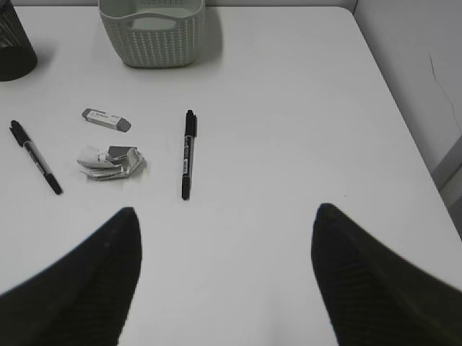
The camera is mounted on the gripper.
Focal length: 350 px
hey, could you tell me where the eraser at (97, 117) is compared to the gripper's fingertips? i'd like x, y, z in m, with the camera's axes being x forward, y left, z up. (0.344, 0.175, 0.081)
